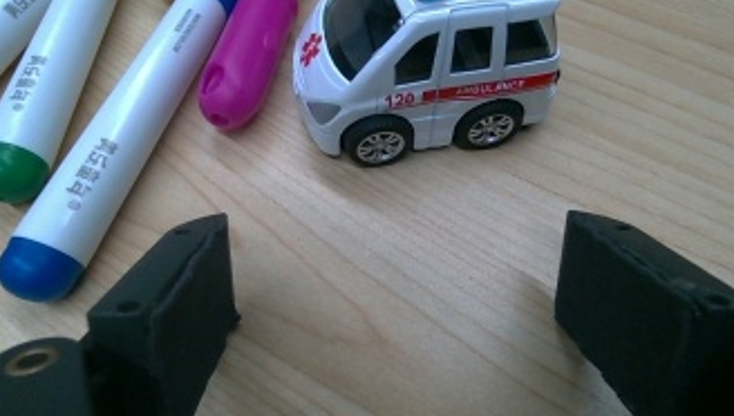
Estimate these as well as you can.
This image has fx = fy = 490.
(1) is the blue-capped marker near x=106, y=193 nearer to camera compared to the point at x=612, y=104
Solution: Yes
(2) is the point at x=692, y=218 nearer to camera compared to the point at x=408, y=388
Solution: No
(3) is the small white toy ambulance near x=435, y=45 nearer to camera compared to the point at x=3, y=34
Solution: Yes
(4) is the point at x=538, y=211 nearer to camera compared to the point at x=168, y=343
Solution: No
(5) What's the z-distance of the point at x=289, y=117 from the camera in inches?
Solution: 5.2 inches, roughly.
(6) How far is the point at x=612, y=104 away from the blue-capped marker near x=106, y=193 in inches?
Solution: Somewhere around 5.2 inches.
